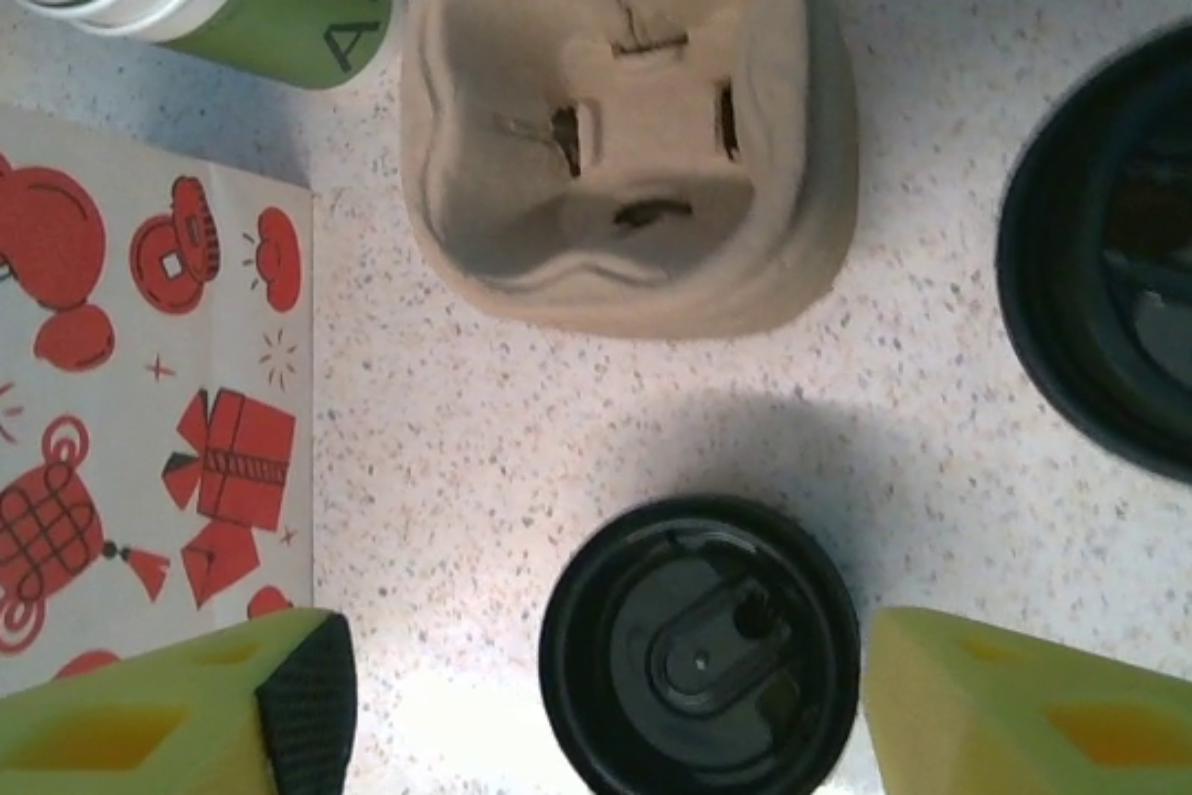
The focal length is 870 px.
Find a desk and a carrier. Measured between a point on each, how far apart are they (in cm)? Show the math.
Desk: pixel (919, 431), depth ≈ 27.3 cm
Carrier: pixel (632, 122), depth ≈ 24.0 cm
Offset in the image plane ≈ 12.9 cm
Depth offset = 27.3 - 24.0 = 3.3 cm
Distance = sqrt(offset in the image plane^2 + depth offset^2) = sqrt(12.9^2 + 3.3^2) = 13.3 cm
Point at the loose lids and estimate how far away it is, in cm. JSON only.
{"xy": [698, 663], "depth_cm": 25.1}
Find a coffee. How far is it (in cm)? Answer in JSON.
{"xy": [1162, 244], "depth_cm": 14.8}
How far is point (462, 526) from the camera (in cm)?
33.1
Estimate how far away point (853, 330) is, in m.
0.283
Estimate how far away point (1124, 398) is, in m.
0.152
